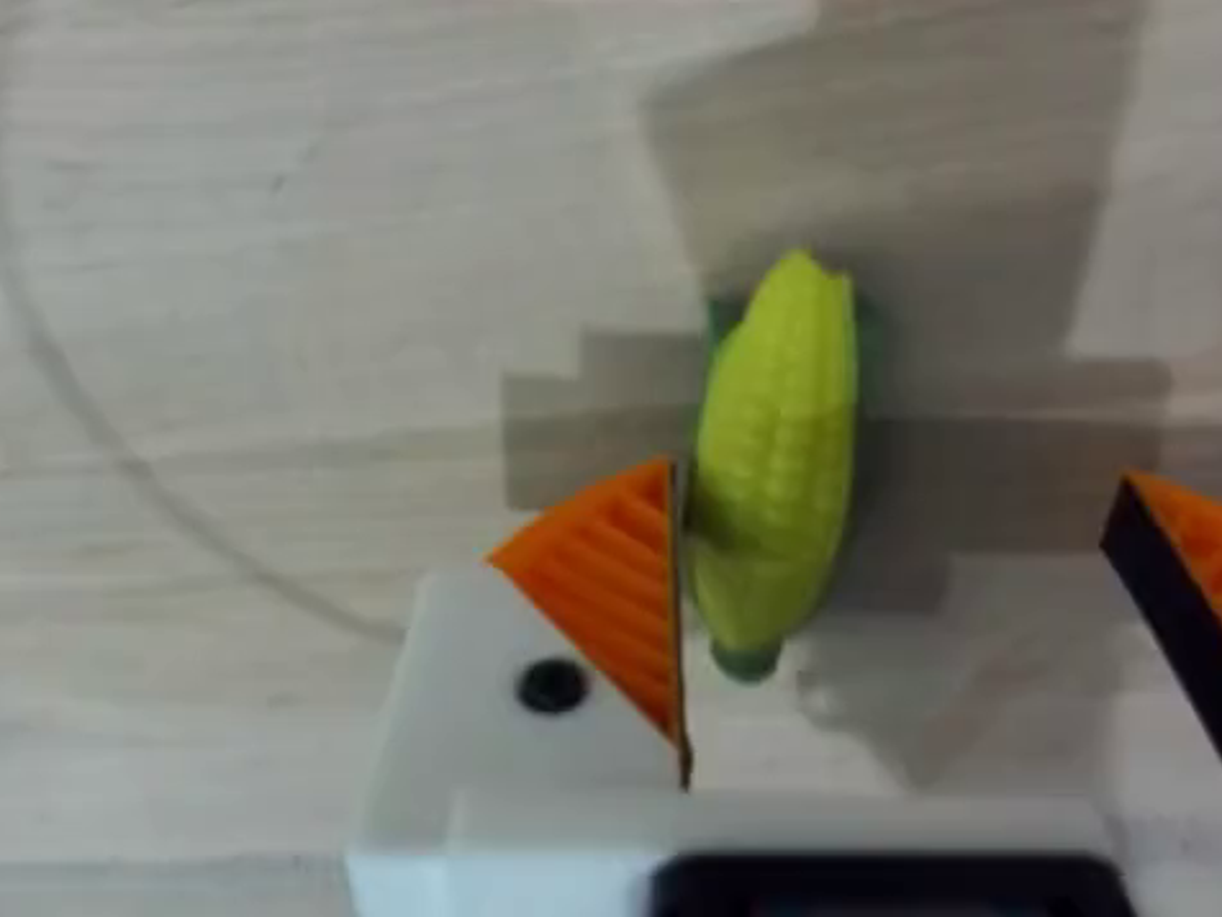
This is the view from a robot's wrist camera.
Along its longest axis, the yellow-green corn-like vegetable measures 0.090 m.
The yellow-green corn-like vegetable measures 0.031 m across.
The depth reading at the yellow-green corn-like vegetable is 0.178 m.
